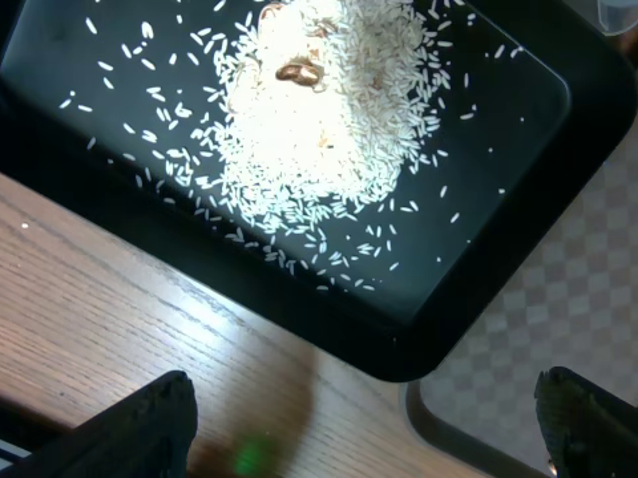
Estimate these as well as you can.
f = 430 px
### Tell me the sideways distance I'd have to cover to line up with the black tray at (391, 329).
right 17 mm

### Along the gripper's axis, how far is the black tray ahead of the jaws?
134 mm

